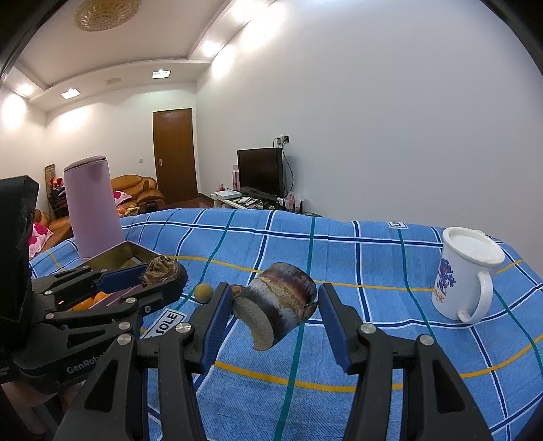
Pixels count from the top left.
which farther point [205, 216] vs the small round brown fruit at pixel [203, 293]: point [205, 216]
